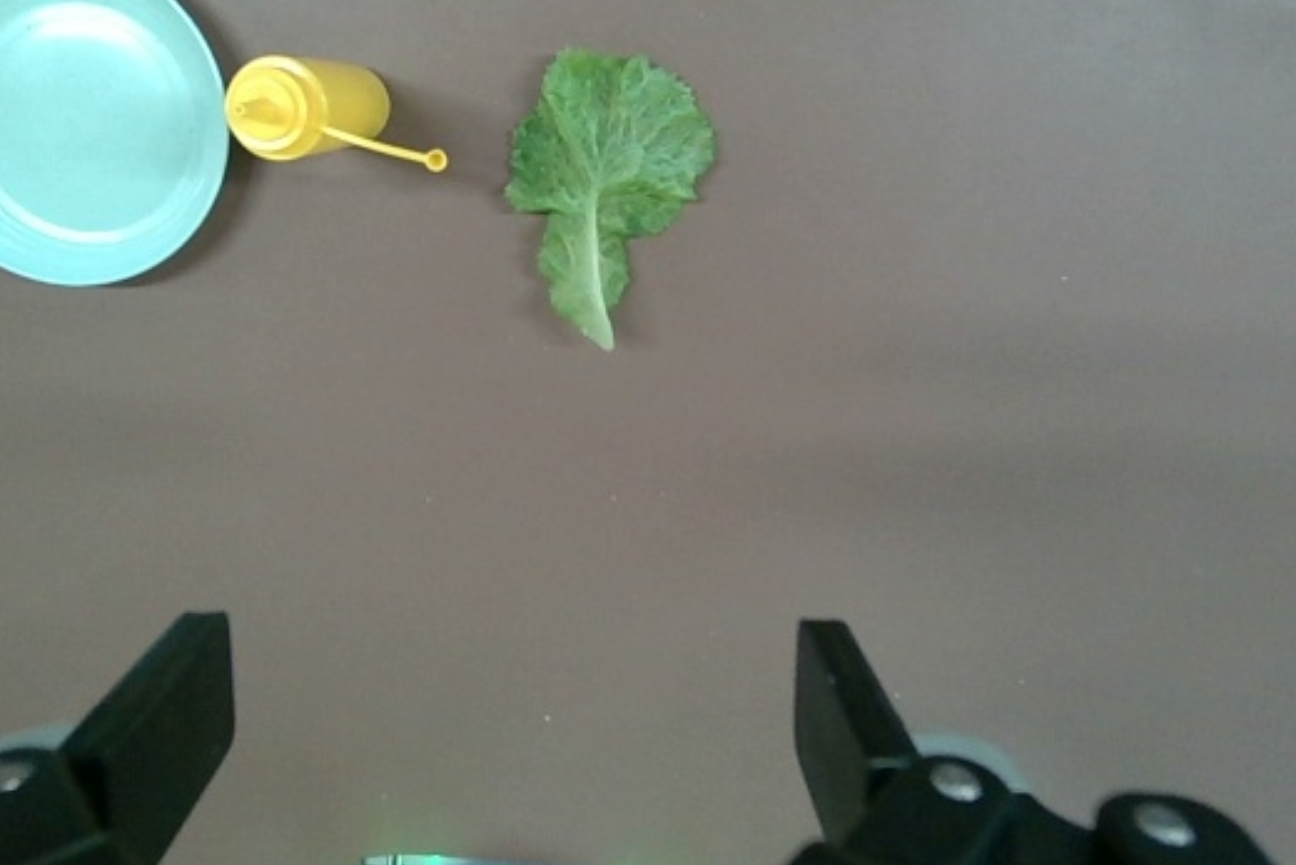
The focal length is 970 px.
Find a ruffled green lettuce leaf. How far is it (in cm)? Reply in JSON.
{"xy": [606, 175], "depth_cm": 56.7}
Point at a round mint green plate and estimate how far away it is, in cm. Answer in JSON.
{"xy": [61, 113], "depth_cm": 57.7}
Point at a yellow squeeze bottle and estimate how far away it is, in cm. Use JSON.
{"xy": [312, 108], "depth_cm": 43.9}
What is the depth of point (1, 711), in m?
0.67
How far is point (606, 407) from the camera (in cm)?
61.6
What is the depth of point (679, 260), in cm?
59.6
